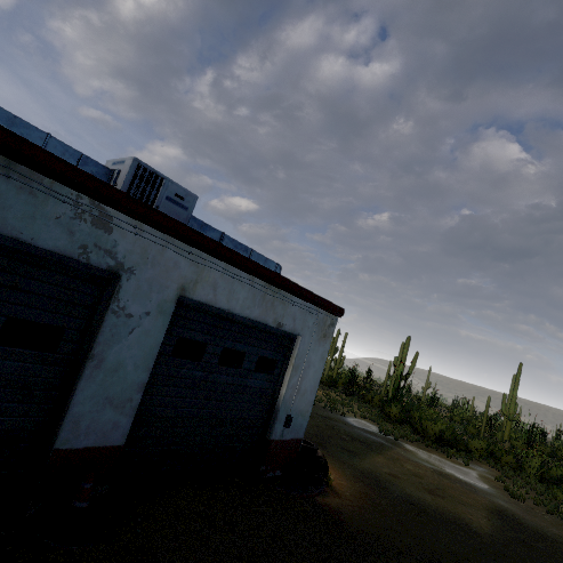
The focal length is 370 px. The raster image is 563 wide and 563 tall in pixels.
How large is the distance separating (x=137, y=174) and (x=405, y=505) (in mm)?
10835

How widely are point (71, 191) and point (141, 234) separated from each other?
1.05 metres

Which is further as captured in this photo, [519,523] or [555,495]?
[555,495]

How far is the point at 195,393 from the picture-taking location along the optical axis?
667 cm

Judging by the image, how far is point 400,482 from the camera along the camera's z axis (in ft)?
41.9

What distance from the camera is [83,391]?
16.3 ft

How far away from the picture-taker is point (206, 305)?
21.2 ft

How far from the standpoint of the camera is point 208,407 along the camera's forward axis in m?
6.96

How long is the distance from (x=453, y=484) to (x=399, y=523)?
795 centimetres

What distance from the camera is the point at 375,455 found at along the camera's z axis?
51.4 feet

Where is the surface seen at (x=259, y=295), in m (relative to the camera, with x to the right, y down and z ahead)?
(-0.44, 0.27, 7.31)

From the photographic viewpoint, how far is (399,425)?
27038 millimetres

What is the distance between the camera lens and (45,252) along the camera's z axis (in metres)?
4.44

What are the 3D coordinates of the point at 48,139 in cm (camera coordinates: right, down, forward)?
(-338, -205, 521)

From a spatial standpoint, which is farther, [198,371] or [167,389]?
[198,371]

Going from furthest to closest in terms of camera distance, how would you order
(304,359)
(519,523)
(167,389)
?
(519,523), (304,359), (167,389)

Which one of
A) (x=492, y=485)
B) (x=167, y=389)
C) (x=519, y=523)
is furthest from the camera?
(x=492, y=485)

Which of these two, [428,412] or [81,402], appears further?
[428,412]

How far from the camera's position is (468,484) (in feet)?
52.9

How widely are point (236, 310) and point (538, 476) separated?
93.0 feet

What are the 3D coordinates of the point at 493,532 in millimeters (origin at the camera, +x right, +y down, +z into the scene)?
(5973, 7063, 10585)

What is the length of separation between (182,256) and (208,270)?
0.59m

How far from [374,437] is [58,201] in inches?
777
